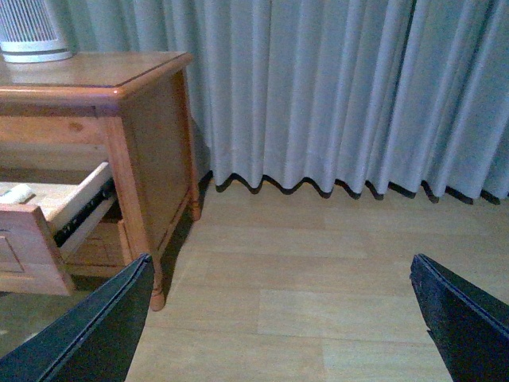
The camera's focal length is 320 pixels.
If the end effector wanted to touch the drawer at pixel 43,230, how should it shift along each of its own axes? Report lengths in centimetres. Go 25.7 cm left, 15.1 cm down and 22.1 cm forward.
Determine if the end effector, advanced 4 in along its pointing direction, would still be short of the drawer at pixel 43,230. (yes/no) Yes
